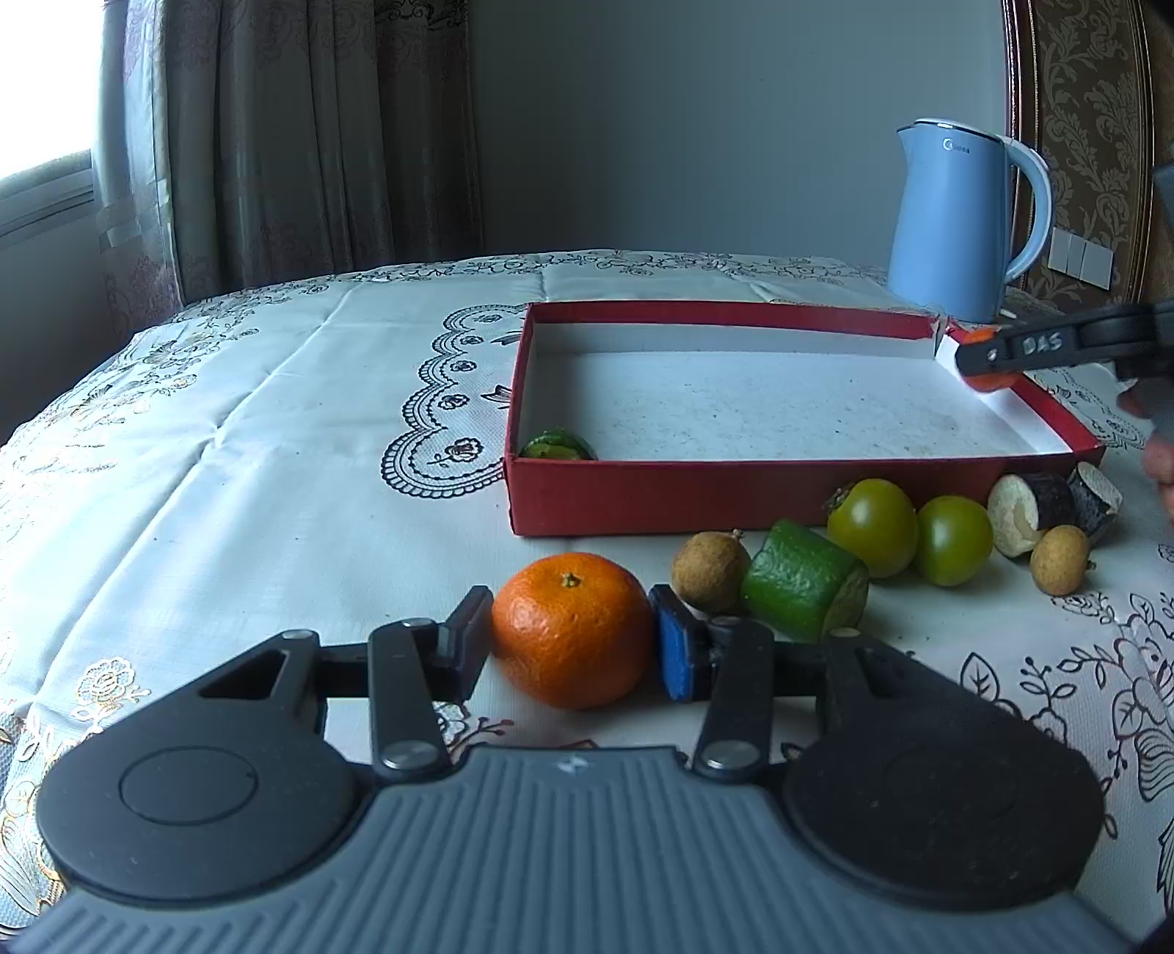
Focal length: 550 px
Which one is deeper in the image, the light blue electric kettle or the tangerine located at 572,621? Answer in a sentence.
Looking at the tangerine located at 572,621 and the light blue electric kettle, the one further back is the light blue electric kettle.
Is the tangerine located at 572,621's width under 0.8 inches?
No
